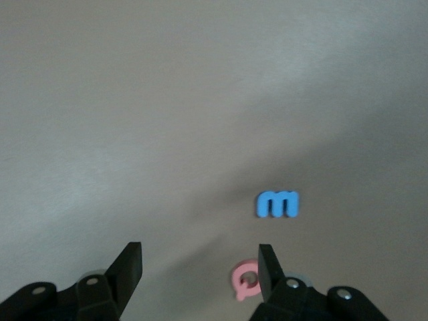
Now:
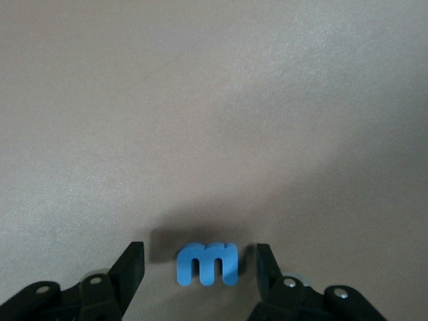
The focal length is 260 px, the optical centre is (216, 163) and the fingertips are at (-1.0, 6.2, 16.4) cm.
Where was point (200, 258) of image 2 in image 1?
[274, 199]
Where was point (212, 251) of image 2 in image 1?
[281, 194]
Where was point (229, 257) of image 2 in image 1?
[292, 198]
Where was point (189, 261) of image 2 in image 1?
[266, 202]
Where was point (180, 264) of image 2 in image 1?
[260, 203]
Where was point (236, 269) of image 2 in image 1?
[296, 206]
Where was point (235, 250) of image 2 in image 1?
[295, 194]
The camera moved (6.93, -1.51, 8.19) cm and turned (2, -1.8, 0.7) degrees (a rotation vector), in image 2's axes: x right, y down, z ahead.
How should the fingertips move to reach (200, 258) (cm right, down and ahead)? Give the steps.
Same point in image 1: (274, 199)
Lens distortion: small
Without the rotation = (274, 199) rotated by (-2, 1.8, -0.7) degrees = (283, 208)
Parallax in x = 283 - 200 = 83 px
Pixels from centre = 283 - 216 = 67 px
Depth = (focal length * move right - pixels from centre * move ahead) / parallax = (260 * 6.93 - 67 * 8.19) / 83 = (1801.8 - 548.73) / 83 = 1253.07 / 83 = 15.1 cm
Right of the camera = (x - centre x) * depth / focal length = (200 - 216) * 15.1 / 260 = -0.9 cm
Down from the camera = (y - centre y) * depth / focal length = (258 - 163) * 15.1 / 260 = 5.5 cm
From the fingertips = (right, down, depth) - fingertips = (-0.9, 5.5, 15.1) - (-1.0, 6.2, 16.4) = (0.1, -0.7, -1.3) cm
Between the fingers? yes
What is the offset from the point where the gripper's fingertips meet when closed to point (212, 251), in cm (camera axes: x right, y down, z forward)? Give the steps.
Same point in image 1: (281, 194)
Lens distortion: small
Without the rotation = (281, 194) rotated by (-2, 1.8, -0.7) degrees = (291, 203)
Parallax in x = 291 - 212 = 79 px
Pixels from centre = 291 - 216 = 75 px
Depth = (focal length * move right - pixels from centre * move ahead) / parallax = (260 * 6.93 - 75 * 8.19) / 79 = (1801.8 - 614.25) / 79 = 1187.55 / 79 = 15.0 cm
Right of the camera = (x - centre x) * depth / focal length = (212 - 216) * 15.0 / 260 = -0.2 cm
Down from the camera = (y - centre y) * depth / focal length = (251 - 163) * 15.0 / 260 = 5.1 cm
From the fingertips = (right, down, depth) - fingertips = (-0.2, 5.1, 15.0) - (-1.0, 6.2, 16.4) = (0.8, -1.1, -1.4) cm
Between the fingers? maybe
